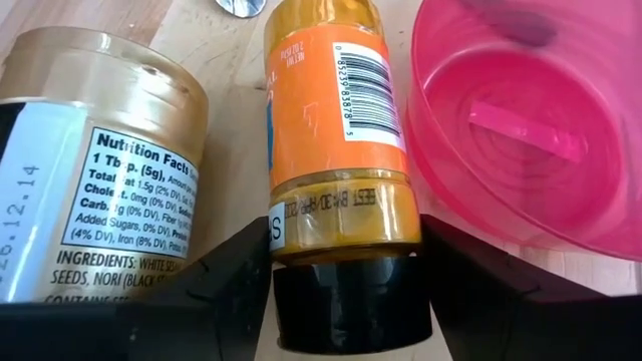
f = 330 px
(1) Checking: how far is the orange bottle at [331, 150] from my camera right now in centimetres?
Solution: approximately 8.9 cm
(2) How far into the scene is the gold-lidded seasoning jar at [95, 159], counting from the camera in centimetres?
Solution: approximately 8.0 cm
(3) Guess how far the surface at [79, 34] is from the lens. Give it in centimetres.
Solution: approximately 8.7 cm
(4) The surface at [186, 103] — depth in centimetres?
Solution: approximately 10.3 cm
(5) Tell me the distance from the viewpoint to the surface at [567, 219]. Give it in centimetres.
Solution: approximately 13.1 cm
